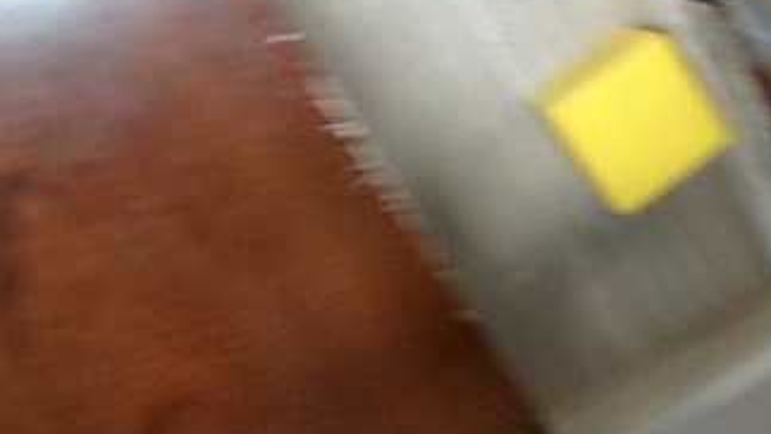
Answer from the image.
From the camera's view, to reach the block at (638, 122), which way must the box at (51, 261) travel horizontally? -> right
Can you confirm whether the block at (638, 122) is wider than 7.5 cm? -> no
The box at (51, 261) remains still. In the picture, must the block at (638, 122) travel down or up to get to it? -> down
